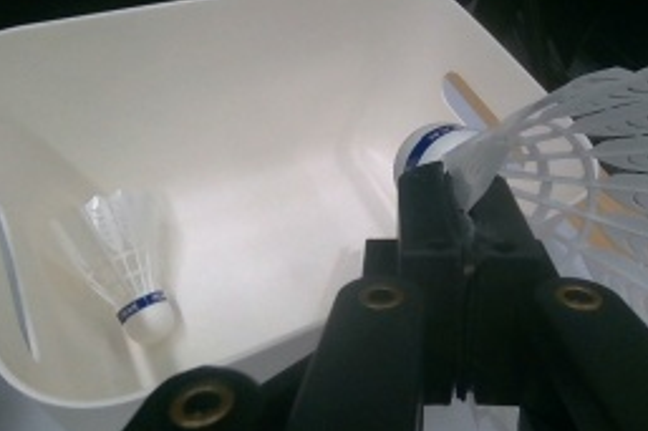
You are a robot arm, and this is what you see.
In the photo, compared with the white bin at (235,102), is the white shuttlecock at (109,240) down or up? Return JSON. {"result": "down"}
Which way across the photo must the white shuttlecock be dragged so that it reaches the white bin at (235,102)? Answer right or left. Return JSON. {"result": "right"}
